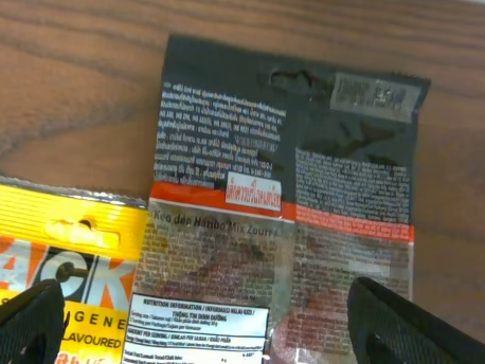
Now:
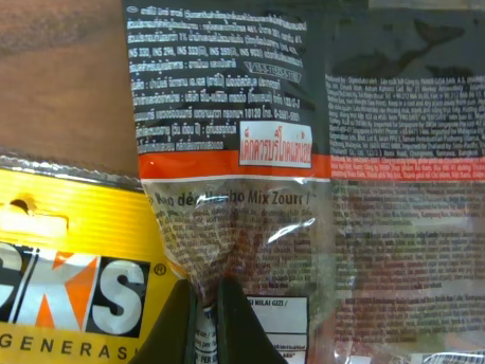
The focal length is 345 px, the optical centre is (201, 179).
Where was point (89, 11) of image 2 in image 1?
[132, 99]
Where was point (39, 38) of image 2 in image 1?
[96, 119]
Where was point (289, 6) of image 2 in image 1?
[276, 96]
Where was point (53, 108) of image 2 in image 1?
[104, 169]
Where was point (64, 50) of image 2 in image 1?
[113, 127]
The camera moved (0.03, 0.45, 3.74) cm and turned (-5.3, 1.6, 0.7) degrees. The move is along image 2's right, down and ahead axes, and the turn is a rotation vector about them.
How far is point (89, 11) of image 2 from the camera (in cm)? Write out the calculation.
Same point in image 1: (132, 99)
Lens distortion: small
Without the rotation = (132, 99) rotated by (5.3, -1.6, -0.7) degrees = (119, 65)
Shift in y = 65 - 11 = 54 px
Pixels from centre = 65 - 179 = -114 px
Depth = (focal length · move down - pixels from centre · move ahead) / shift = (345 · 0.45 - (-114) · 3.74) / 54 = (155.25 - (-426.36)) / 54 = 581.61 / 54 = 10.8 cm
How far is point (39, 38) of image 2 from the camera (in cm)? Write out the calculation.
Same point in image 1: (96, 119)
Lens distortion: small
Without the rotation = (96, 119) rotated by (5.3, -1.6, -0.7) degrees = (82, 86)
Shift in y = 86 - 38 = 48 px
Pixels from centre = 86 - 179 = -93 px
Depth = (focal length · move down - pixels from centre · move ahead) / shift = (345 · 0.45 - (-93) · 3.74) / 48 = (155.25 - (-347.82)) / 48 = 503.07 / 48 = 10.5 cm
